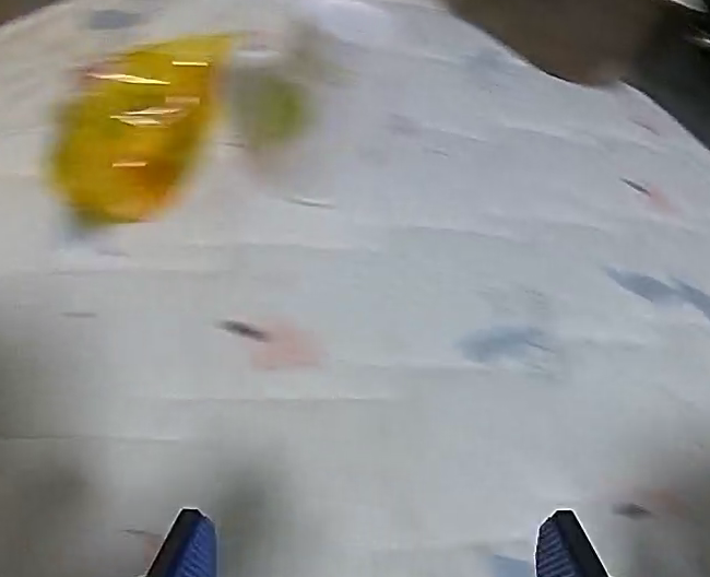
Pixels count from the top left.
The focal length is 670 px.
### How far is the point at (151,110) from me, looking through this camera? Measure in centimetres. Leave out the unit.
27.2

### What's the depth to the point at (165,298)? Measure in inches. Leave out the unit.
10.6

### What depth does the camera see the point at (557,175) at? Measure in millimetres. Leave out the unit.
388

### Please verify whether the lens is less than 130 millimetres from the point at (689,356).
no

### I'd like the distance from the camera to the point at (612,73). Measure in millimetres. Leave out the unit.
465

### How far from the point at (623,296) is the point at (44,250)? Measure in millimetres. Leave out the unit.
283

